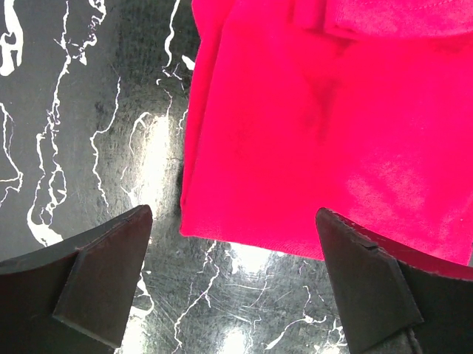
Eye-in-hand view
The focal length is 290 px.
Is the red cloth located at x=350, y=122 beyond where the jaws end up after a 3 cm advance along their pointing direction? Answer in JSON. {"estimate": true}
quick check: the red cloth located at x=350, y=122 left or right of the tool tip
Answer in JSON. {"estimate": "right"}
